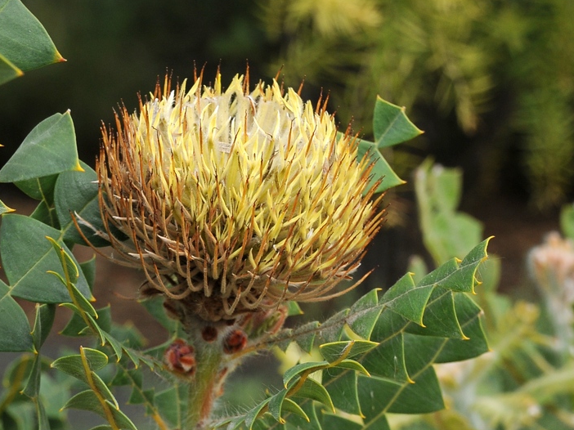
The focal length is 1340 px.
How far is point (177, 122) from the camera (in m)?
0.367
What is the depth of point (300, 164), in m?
0.361
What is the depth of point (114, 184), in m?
0.368
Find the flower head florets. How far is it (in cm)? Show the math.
Pixel: (235, 197)
Endpoints: (98, 167), (377, 226)
Size in the image = sqrt((377 - 98)^2 + (226 - 167)^2) = 285 px
Physical size ≈ 7.8 cm
Distance from the camera = focal length * physical size / size in the image = 1340 * 7.8 / 285 = 36.7 cm
